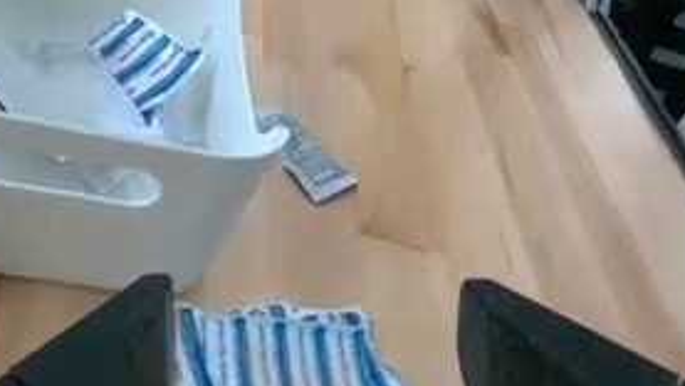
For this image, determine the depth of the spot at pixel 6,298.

about 10.7 inches

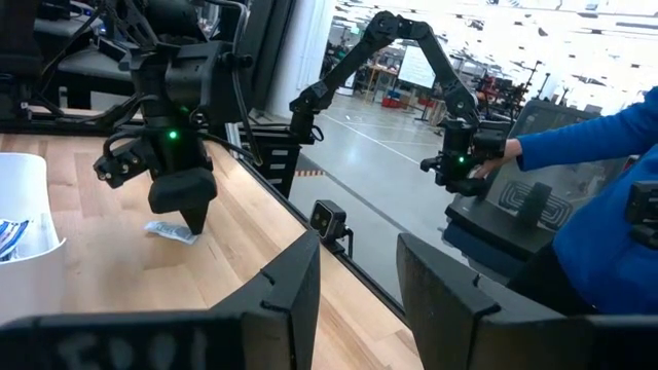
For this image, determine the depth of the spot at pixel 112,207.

about 14.8 inches

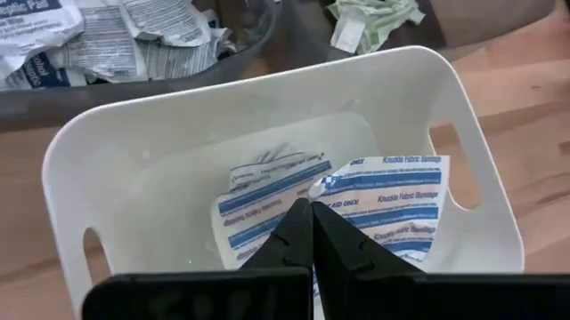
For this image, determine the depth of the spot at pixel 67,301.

about 6.2 inches

